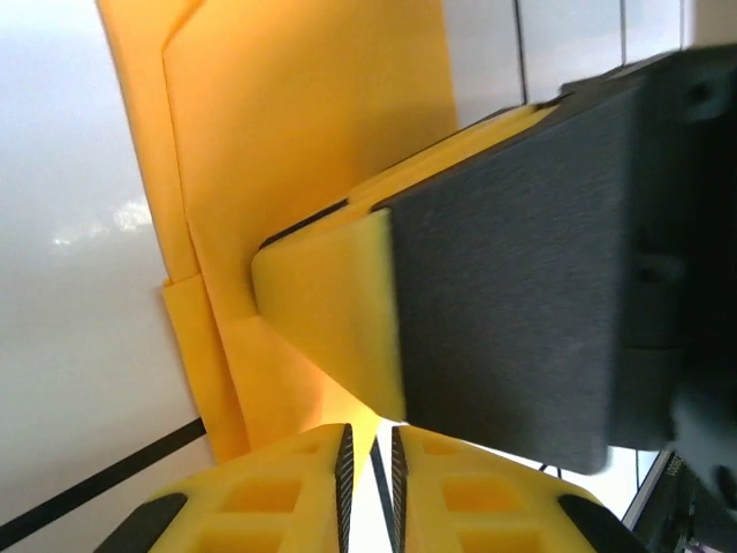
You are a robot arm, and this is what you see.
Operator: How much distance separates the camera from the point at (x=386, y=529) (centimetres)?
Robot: approximately 13.2 cm
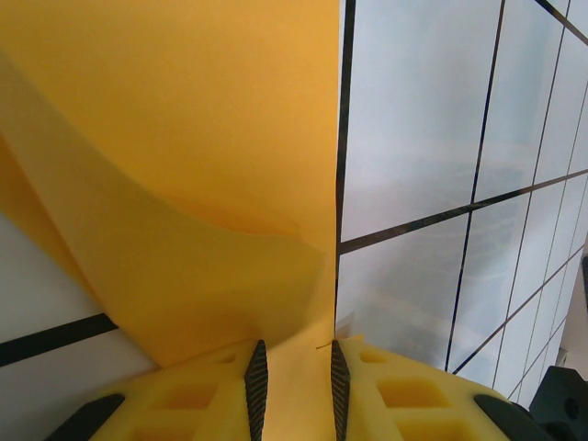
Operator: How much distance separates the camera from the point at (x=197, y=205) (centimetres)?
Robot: approximately 7.2 cm
